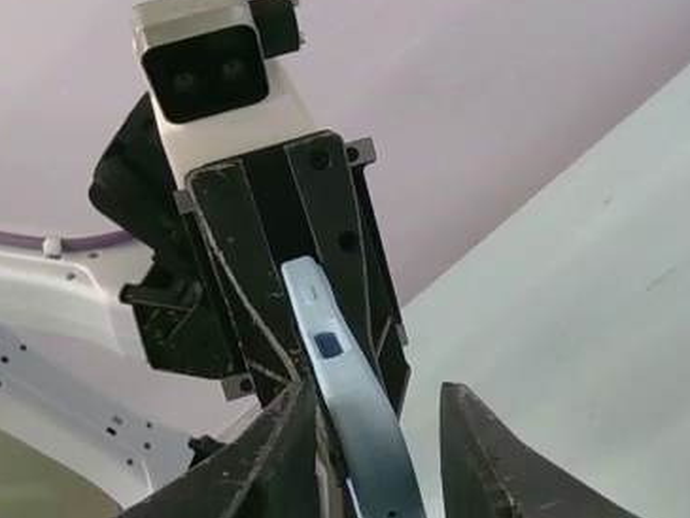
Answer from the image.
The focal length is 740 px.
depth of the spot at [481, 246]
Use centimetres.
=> approximately 78.3 cm
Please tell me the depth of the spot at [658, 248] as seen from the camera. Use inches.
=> approximately 22.5 in
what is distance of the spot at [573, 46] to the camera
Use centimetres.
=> approximately 75.4 cm
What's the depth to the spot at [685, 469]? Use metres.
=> approximately 0.416 m
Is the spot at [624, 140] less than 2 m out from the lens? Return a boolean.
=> true
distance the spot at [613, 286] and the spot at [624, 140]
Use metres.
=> approximately 0.201 m
